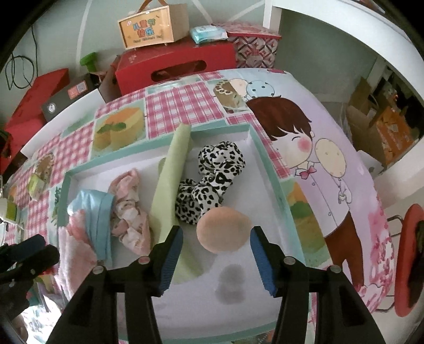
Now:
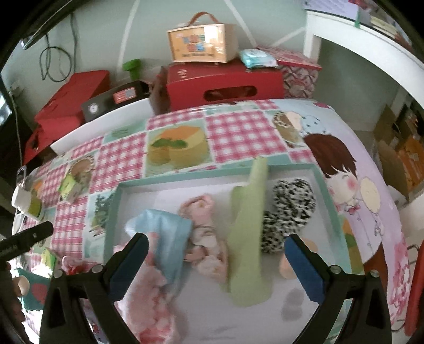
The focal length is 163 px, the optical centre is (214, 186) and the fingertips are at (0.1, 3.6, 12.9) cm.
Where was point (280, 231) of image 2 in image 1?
[196, 199]
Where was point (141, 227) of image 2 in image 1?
[77, 207]
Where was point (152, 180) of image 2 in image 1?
[91, 164]
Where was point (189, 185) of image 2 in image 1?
[123, 163]
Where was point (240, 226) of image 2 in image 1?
[157, 196]
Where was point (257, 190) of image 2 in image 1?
[173, 158]
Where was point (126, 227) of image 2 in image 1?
[68, 209]
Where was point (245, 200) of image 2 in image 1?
[163, 169]
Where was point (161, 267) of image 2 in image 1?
[93, 242]
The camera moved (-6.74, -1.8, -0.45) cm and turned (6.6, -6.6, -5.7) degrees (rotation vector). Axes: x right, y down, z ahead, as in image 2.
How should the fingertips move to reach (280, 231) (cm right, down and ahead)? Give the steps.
Match in image 1: (196, 199)
Lens distortion: too large to triangulate
Depth ≈ 14.9 cm
Right of the camera ≈ 6.6 cm
Down from the camera ≈ 4.5 cm
Offset = (right, down, depth) − fingertips = (6.6, 4.5, 14.9) − (0.1, 3.6, 12.9) = (6.5, 0.9, 2.0) cm
Between the fingers? no
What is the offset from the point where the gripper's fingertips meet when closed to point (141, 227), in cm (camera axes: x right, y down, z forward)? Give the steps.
Match in image 1: (77, 207)
Lens distortion: too large to triangulate
Depth ≈ 15.7 cm
Right of the camera ≈ -7.8 cm
Down from the camera ≈ 4.4 cm
Offset = (right, down, depth) − fingertips = (-7.8, 4.4, 15.7) − (0.1, 3.6, 12.9) = (-7.9, 0.8, 2.8) cm
Between the fingers? no
